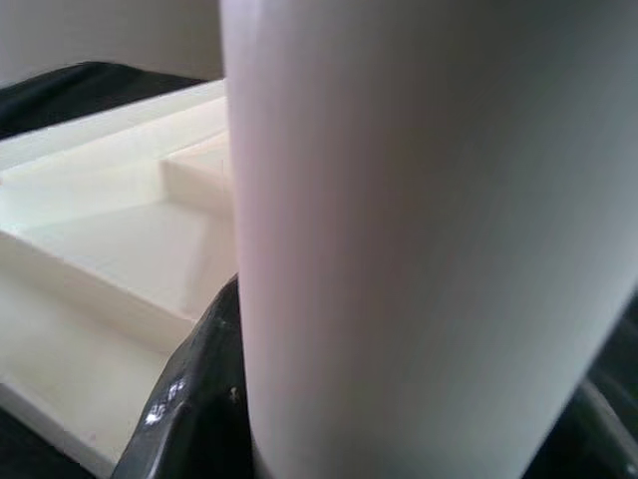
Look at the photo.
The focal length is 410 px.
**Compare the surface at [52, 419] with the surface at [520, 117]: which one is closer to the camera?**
the surface at [520, 117]

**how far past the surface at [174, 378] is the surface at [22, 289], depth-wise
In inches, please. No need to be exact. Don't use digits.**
seven inches

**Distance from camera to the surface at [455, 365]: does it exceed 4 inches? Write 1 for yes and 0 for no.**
0

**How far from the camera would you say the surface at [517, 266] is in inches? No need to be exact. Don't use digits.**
two inches

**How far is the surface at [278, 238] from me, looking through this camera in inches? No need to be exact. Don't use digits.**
two inches

